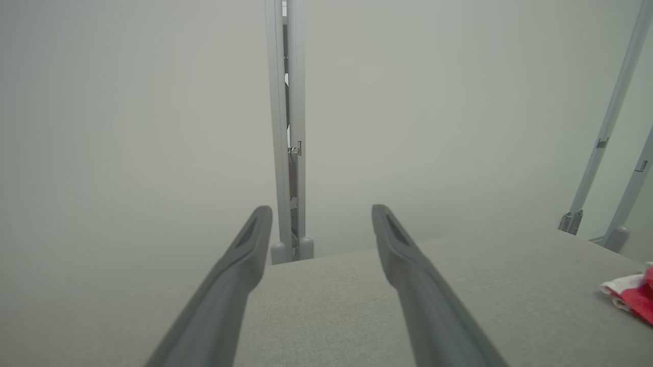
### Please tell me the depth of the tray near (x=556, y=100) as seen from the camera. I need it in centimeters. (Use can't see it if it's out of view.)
can't see it

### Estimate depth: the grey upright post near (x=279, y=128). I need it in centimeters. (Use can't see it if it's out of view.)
57cm

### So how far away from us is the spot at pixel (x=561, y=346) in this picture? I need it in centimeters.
24cm

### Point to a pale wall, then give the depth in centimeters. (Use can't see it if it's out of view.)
(x=128, y=102), 47cm

